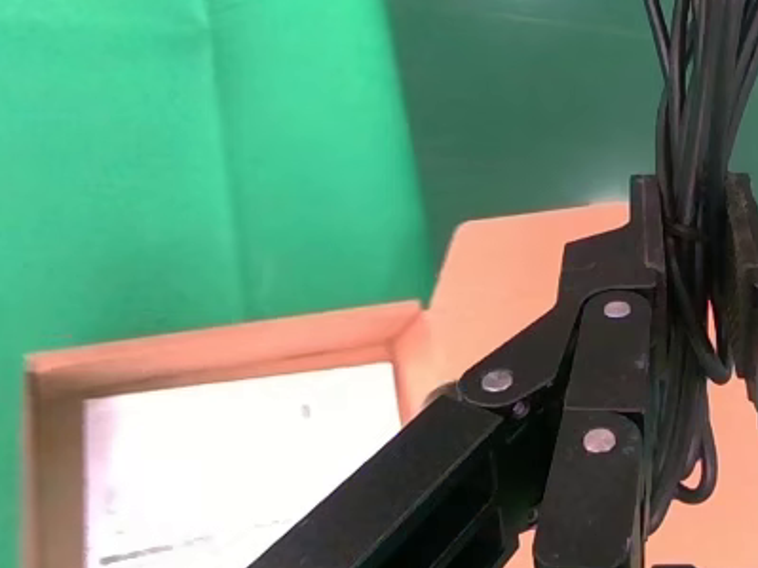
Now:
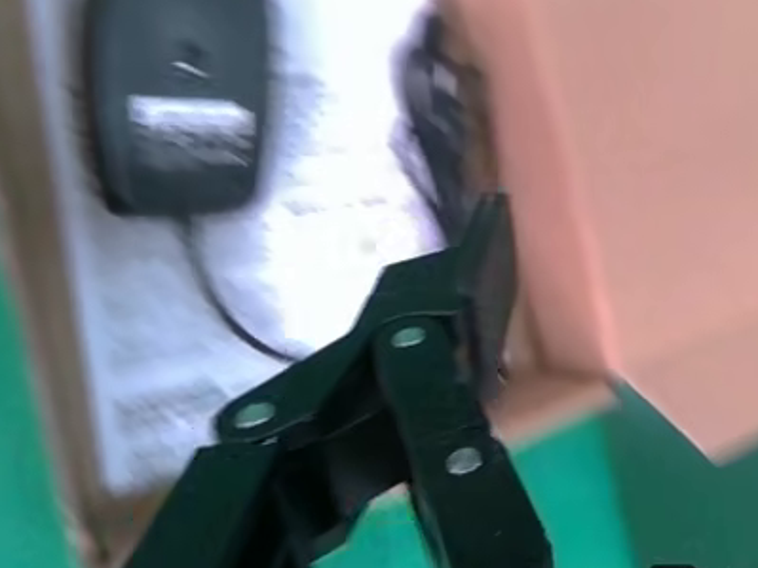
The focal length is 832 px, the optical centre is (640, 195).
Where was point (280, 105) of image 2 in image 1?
hidden
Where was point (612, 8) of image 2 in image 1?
hidden
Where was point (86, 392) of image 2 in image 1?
out of view
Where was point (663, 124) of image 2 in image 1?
hidden
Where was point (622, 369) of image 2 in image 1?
out of view
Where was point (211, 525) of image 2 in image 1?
on the gripper
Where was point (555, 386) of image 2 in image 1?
out of view
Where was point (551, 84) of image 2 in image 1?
hidden
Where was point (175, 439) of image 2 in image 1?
out of view
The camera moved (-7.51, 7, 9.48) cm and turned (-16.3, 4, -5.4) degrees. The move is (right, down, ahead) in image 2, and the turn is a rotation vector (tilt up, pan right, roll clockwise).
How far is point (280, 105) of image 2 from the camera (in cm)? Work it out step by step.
Match in image 1: hidden, so can't triangulate
Depth ≈ 30.3 cm
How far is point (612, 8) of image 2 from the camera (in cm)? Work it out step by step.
Match in image 1: hidden, so can't triangulate
Depth ≈ 32.1 cm
